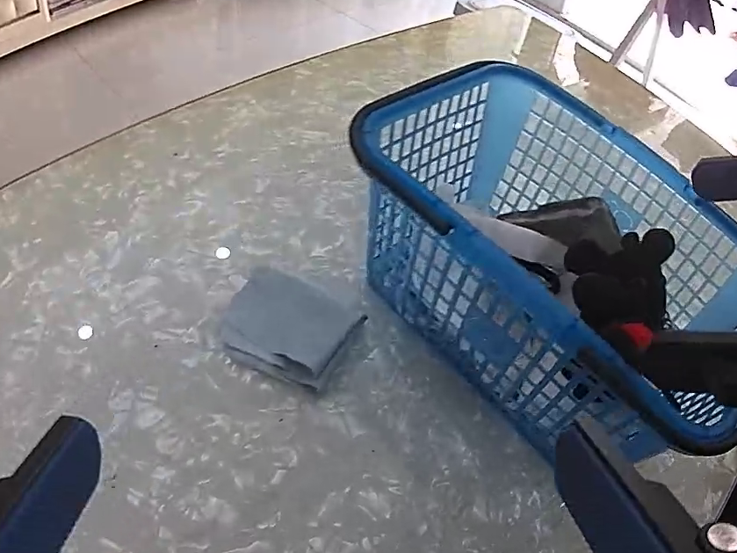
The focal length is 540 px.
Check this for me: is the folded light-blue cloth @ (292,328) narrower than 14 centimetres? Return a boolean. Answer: true
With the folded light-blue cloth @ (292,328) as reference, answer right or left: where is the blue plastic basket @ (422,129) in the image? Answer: right
